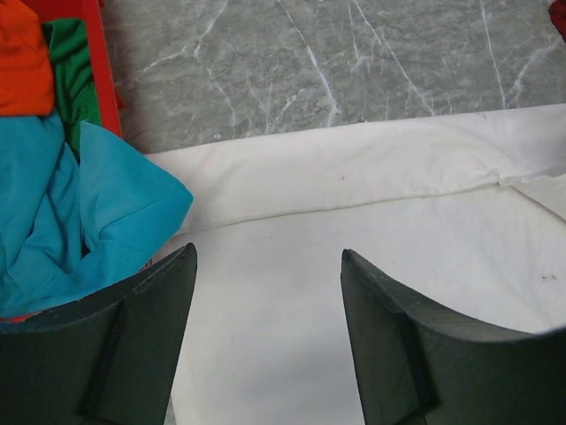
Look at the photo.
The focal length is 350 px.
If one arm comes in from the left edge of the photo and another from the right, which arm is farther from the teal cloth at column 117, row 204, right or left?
Right

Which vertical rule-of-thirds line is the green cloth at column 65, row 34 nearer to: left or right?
Left

